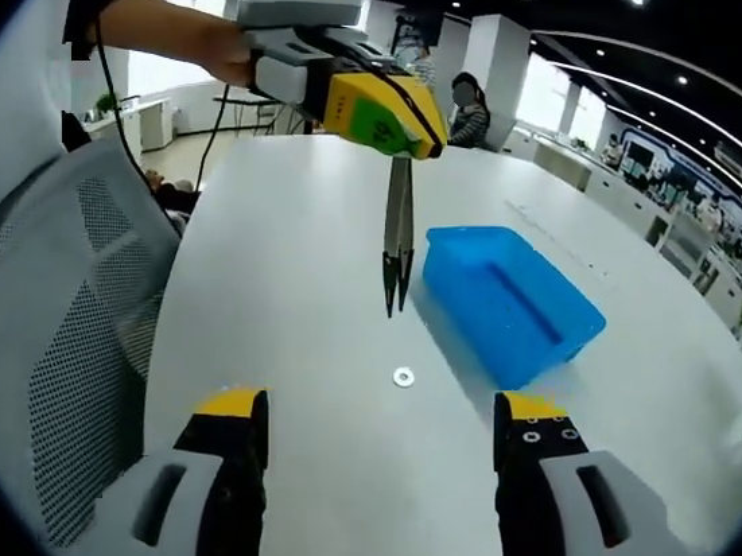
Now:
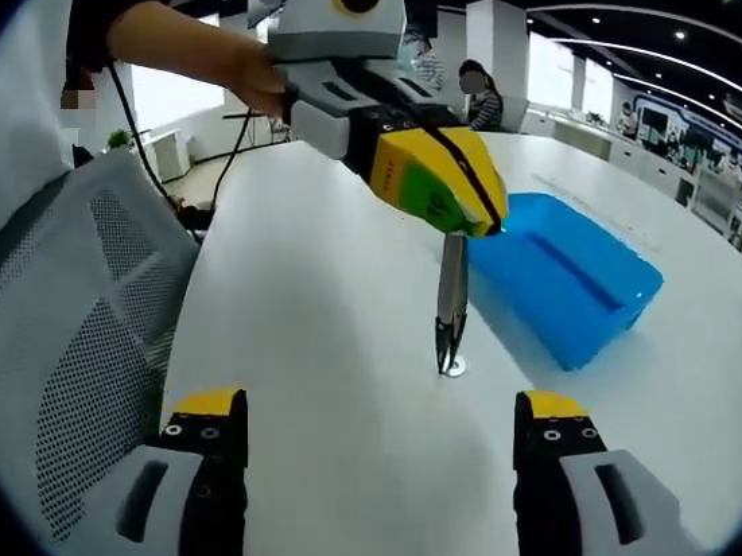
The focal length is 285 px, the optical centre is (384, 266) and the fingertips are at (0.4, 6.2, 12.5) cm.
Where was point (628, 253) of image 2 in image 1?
[575, 294]
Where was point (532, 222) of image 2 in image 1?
[490, 252]
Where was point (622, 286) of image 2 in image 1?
[566, 321]
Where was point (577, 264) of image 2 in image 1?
[526, 295]
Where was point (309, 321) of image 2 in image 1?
[281, 319]
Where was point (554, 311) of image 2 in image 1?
[495, 340]
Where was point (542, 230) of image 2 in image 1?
[498, 260]
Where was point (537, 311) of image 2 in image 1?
[482, 338]
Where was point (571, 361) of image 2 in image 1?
[509, 383]
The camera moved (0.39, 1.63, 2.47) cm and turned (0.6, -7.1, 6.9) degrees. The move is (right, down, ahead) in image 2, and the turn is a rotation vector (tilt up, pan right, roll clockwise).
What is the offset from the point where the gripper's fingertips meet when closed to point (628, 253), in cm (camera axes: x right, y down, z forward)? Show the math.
In image 1: (575, 294)
Lens distortion: too large to triangulate
Depth ≈ 18.1 cm
Right of the camera ≈ 21.4 cm
Down from the camera ≈ -1.1 cm
From the fingertips = (right, down, depth) - fingertips = (21.4, -1.1, 18.1) - (0.4, 6.2, 12.5) = (21.0, -7.3, 5.6) cm
Between the fingers? no
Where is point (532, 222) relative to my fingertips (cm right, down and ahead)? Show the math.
In image 1: (490, 252)
Lens distortion: too large to triangulate
Depth ≈ 28.0 cm
Right of the camera ≈ 16.3 cm
Down from the camera ≈ -4.8 cm
From the fingertips = (right, down, depth) - fingertips = (16.3, -4.8, 28.0) - (0.4, 6.2, 12.5) = (15.9, -11.0, 15.5) cm
Between the fingers? no
